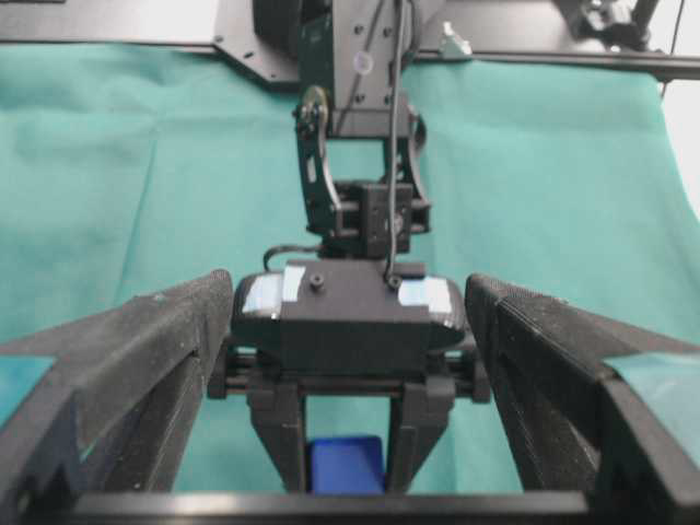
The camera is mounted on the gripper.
the spot at (687, 132) camera range: 649 mm
the spot at (50, 168) distance from lens: 585 mm
the spot at (536, 284) camera range: 534 mm
the spot at (50, 228) distance to camera: 547 mm
the spot at (524, 354) camera range: 128 mm
the spot at (489, 203) observed depth: 582 mm
sensor-to-spot at (42, 482) distance: 87 mm
